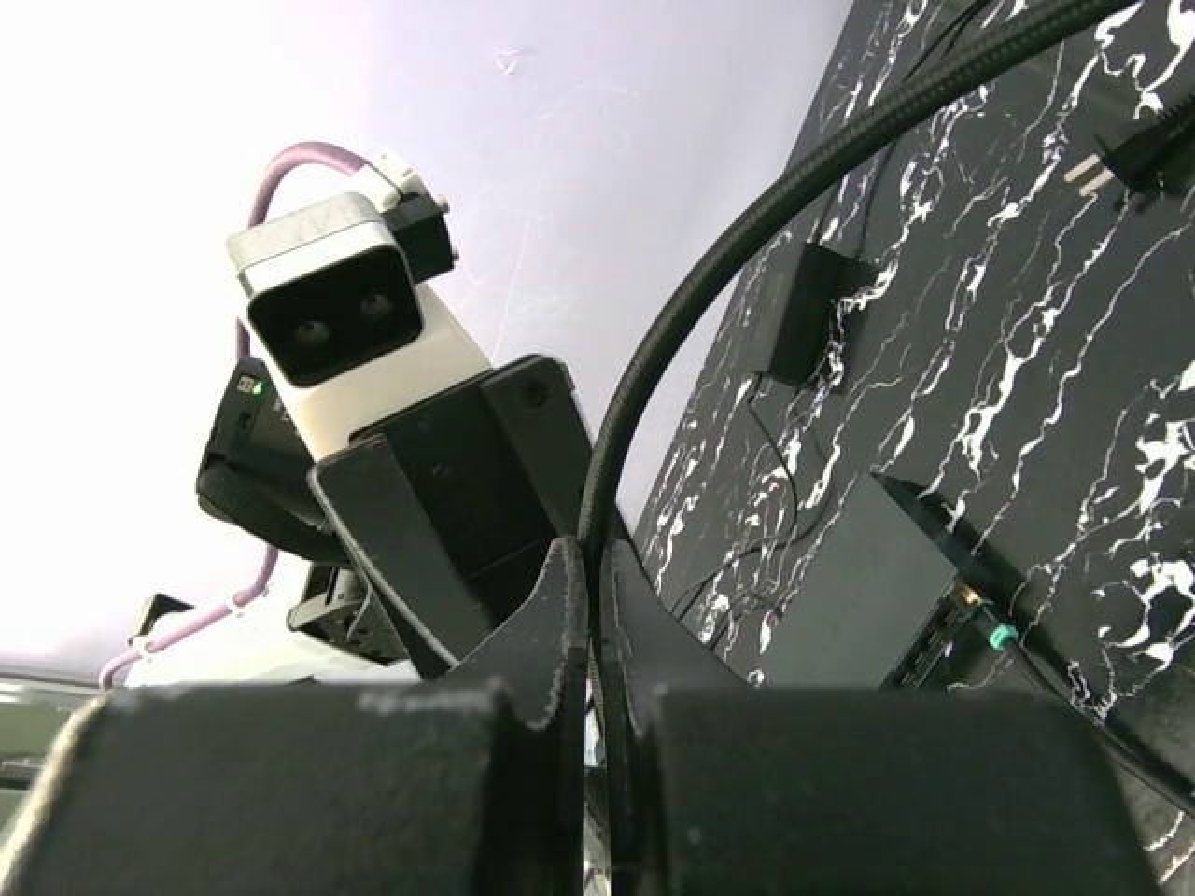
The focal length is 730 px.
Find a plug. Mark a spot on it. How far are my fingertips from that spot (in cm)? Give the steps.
Where the fingertips would meet: at (596, 551), depth ≈ 14.9 cm
Plug: at (1143, 163), depth ≈ 33.0 cm
Forward = object depth - fingertip depth = 33.0 - 14.9 = 18.1 cm
Right of the fingertips ≈ 24.8 cm
Down from the fingertips ≈ -15.3 cm
Total distance = sqrt(forward^2 + right^2 + down^2) = sqrt(18.1^2 + 24.8^2 + (-15.3)^2) = 34.3 cm
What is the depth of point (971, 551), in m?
0.381
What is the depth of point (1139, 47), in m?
0.355
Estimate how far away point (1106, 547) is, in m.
0.312
